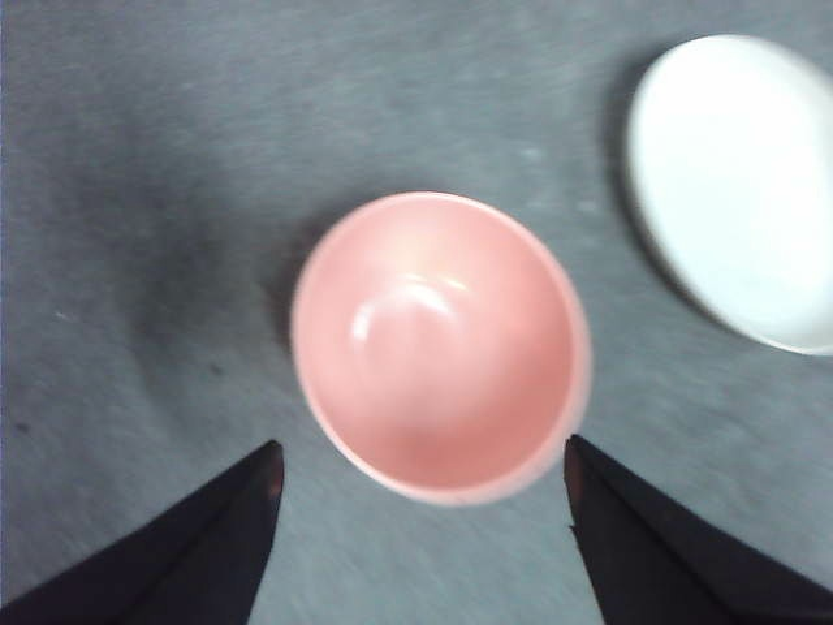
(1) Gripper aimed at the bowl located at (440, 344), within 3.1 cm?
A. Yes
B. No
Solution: B
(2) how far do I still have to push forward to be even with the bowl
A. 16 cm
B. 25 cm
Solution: A
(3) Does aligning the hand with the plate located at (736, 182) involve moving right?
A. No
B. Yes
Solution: B
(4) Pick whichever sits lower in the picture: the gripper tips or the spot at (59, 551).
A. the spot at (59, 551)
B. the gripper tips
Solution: A
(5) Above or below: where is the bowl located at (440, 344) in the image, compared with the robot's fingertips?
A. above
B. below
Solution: A
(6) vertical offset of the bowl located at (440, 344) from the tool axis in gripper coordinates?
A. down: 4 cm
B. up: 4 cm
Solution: A
